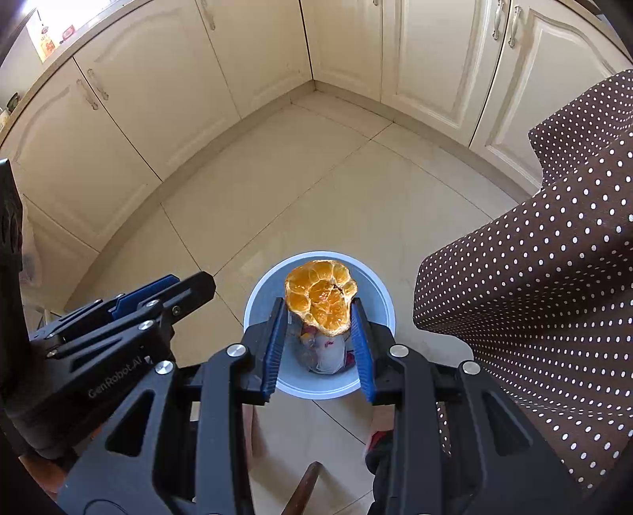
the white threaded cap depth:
Can't see any white threaded cap
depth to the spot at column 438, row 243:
67.5 cm
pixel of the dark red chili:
Dark red chili not found
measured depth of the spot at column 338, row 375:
48.2 cm
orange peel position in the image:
column 320, row 296
